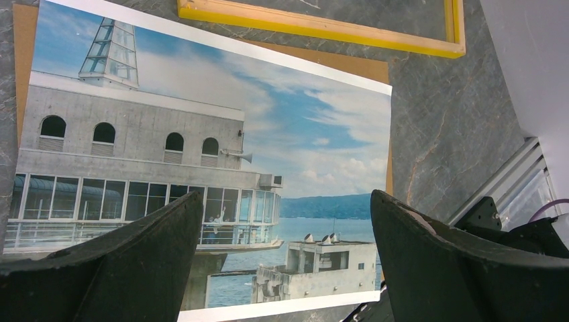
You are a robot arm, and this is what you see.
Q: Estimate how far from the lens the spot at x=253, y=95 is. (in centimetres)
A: About 32.0 centimetres.
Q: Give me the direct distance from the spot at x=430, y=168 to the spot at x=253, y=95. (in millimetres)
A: About 301 millimetres.
